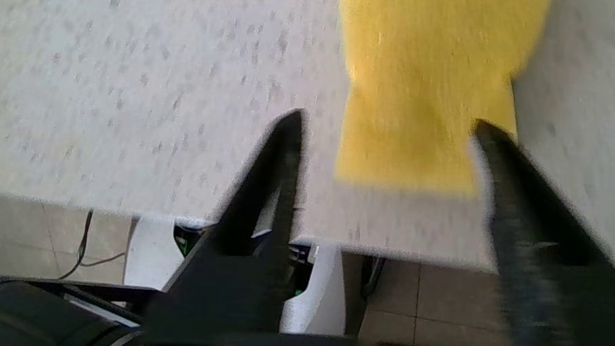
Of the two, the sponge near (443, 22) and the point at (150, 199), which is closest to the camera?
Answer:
sponge near (443, 22)
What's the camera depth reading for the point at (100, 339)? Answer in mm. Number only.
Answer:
473
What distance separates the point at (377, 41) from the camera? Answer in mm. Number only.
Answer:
139
